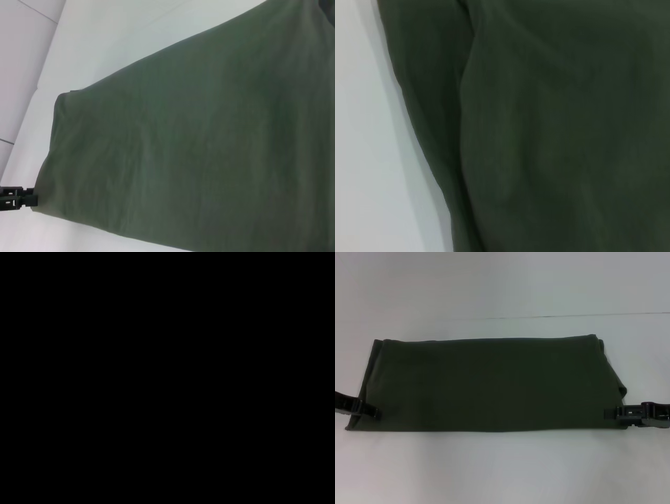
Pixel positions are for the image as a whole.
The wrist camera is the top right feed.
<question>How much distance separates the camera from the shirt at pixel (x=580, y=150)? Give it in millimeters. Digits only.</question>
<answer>234</answer>
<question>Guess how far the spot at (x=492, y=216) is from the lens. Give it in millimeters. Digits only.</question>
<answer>207</answer>
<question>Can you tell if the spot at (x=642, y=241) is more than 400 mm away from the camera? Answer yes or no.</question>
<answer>no</answer>
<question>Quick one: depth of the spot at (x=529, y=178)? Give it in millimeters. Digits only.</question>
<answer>221</answer>
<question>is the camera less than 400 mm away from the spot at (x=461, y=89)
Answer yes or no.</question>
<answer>yes</answer>
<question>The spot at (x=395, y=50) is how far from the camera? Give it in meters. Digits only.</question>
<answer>0.230</answer>
